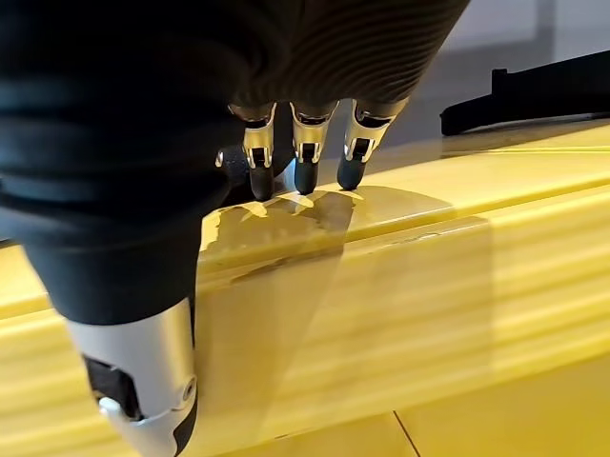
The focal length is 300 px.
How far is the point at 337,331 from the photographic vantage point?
0.106 meters

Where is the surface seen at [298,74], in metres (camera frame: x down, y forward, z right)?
(-0.041, 0.074, 0.002)

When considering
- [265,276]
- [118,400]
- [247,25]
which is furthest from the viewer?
[265,276]

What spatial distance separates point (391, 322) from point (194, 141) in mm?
88

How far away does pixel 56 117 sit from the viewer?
0.043m

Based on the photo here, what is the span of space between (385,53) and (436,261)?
0.212 feet

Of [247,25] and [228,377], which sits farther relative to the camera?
[228,377]

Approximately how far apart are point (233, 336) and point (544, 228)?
0.112m

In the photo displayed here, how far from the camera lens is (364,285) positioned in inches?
4.00

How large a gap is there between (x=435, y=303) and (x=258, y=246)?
0.214 feet

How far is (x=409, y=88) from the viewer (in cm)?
8.9

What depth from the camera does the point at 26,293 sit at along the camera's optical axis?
104 mm

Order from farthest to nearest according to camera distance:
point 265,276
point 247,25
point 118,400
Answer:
1. point 265,276
2. point 118,400
3. point 247,25

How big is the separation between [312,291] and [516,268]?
0.236 feet

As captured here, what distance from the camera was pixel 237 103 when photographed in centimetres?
8.9

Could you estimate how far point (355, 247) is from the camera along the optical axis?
3.95 inches

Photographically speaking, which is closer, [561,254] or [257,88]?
[257,88]

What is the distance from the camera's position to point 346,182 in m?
0.164

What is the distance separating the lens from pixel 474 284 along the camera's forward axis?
0.106 metres

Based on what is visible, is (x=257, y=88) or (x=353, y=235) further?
(x=353, y=235)

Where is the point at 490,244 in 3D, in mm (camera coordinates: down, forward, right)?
(0, 102, 67)

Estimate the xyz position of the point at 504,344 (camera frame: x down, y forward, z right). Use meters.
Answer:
(0.039, 0.116, 0.082)

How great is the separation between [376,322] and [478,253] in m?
0.041
